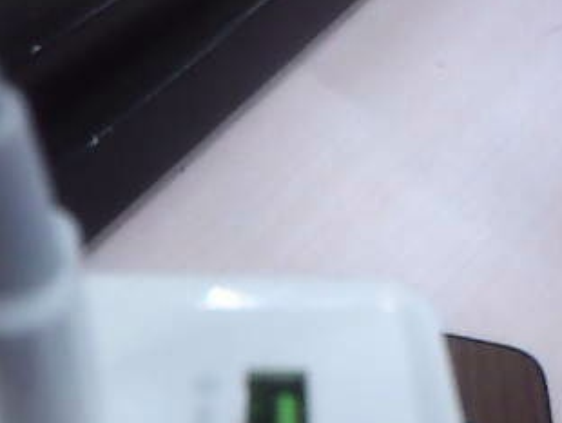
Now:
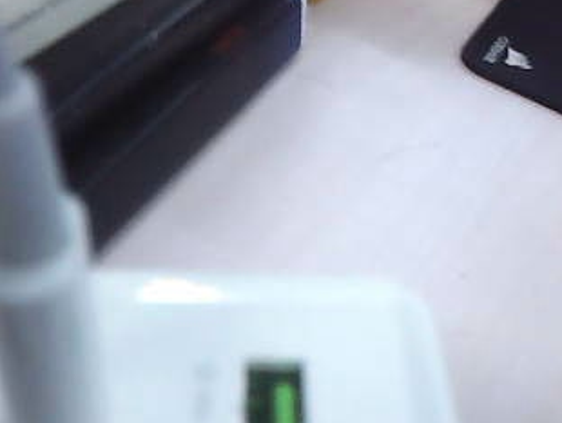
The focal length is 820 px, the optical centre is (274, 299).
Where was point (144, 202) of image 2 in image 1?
[290, 55]
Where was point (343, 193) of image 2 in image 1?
[508, 64]
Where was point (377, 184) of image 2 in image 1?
[546, 57]
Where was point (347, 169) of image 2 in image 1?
[512, 39]
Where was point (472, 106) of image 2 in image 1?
out of view
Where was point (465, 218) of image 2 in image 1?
out of view
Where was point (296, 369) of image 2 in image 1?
moved
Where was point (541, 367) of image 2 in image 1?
out of view
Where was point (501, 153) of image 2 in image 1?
out of view
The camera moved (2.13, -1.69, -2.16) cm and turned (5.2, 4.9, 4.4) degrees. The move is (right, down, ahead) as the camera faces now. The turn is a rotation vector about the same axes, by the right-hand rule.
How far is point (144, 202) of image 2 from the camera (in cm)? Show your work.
Same point in image 1: (290, 55)
Lens distortion: small
Corrected for the turn = (290, 55) rotated by (-5.2, -4.9, -4.4) degrees = (205, 136)
Parallax in y = 136 − 202 = -66 px
Pixels from centre = 136 − 299 = -163 px
Depth = (focal length × move down − pixels from centre × move ahead) ÷ parallax = (820 × (-1.69) − (-163) × (-2.16)) ÷ (-66) = (-1385.8 − 352.08) ÷ (-66) = -1737.88 ÷ (-66) = 26.3 cm
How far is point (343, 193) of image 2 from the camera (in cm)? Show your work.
Same point in image 1: (508, 64)
Lens distortion: small
Corrected for the turn = (508, 64) rotated by (-5.2, -4.9, -4.4) degrees = (415, 133)
Parallax in x = 415 − 343 = 72 px
Pixels from centre = 415 − 274 = 141 px
Depth = (focal length × move right − pixels from centre × move ahead) ÷ parallax = (820 × 2.13 − 141 × (-2.16)) ÷ 72 = (1746.6 − (-304.56)) ÷ 72 = 2051.16 ÷ 72 = 28.5 cm
